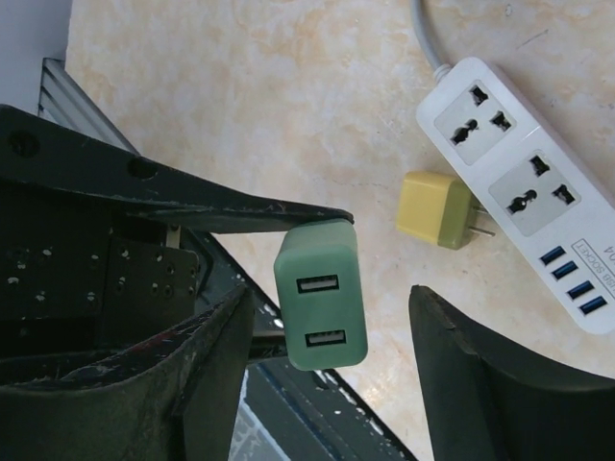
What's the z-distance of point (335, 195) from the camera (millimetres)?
That's 325 millimetres.
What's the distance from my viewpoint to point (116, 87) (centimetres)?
50.0 centimetres from the camera.
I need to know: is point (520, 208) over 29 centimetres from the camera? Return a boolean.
False
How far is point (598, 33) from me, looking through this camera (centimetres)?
Estimated at 19.8 centimetres.
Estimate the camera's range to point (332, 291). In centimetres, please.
12.4 centimetres.
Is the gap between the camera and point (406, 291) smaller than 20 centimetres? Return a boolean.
False
